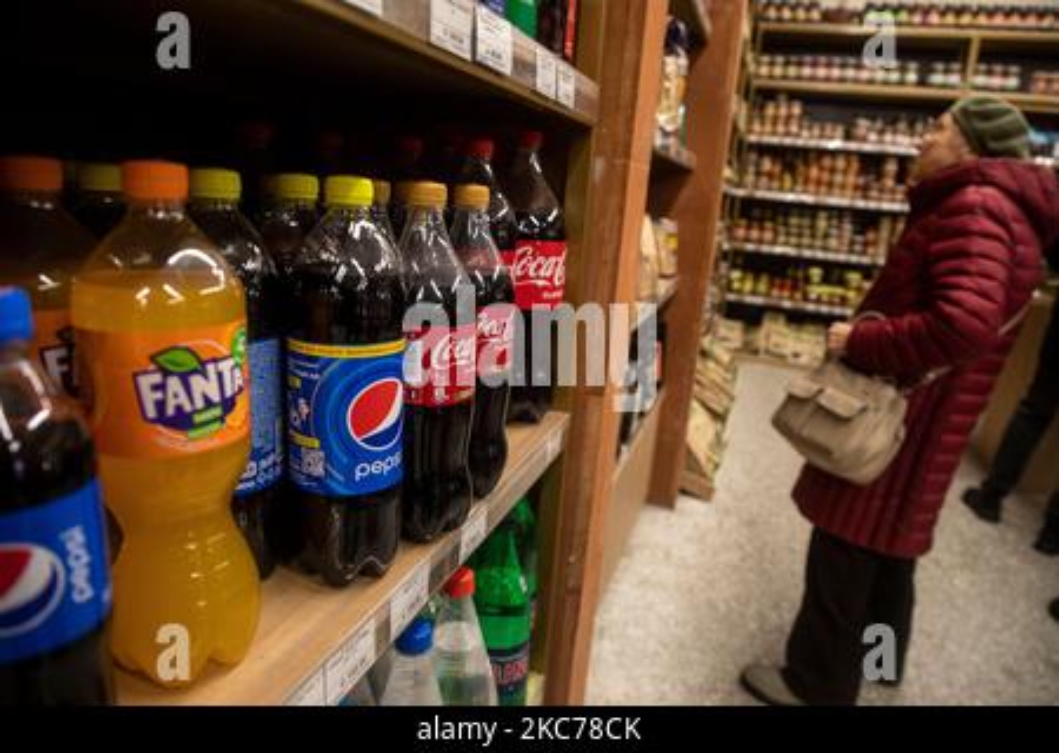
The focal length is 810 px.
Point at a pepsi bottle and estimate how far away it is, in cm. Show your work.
Pixel: (344, 389)
Edges: (344, 177), (344, 582)
Apparent size = 582 − 177 = 405 px
Actual size ≈ 22.5 cm
Distance from the camera = focal length × actual size ÷ apparent size = 810 × 22.5 ÷ 405 = 45.0 cm
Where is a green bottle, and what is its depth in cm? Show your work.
Pixel: (504, 612)
Edges: (502, 523), (514, 704)
Apparent size = √((514 − 502)² + (704 − 523)²) = 181 px
Actual size ≈ 16.0 cm
Distance from the camera = focal length × actual size ÷ apparent size = 810 × 16.0 ÷ 181 = 71.6 cm
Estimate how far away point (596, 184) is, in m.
0.69
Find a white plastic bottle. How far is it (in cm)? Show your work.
Pixel: (462, 645)
Edges: (457, 570), (467, 704)
Apparent size = √((467 − 457)² + (704 − 570)²) = 134 px
Actual size ≈ 11.1 cm
Distance from the camera = focal length × actual size ÷ apparent size = 810 × 11.1 ÷ 134 = 67.1 cm
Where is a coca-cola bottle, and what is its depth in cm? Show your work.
Pixel: (434, 372)
Edges: (429, 184), (434, 537)
Apparent size = √((434 − 429)² + (537 − 184)²) = 353 px
Actual size ≈ 22.8 cm
Distance from the camera = focal length × actual size ÷ apparent size = 810 × 22.8 ÷ 353 = 52.3 cm
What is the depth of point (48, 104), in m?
0.54
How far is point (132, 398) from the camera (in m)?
0.35
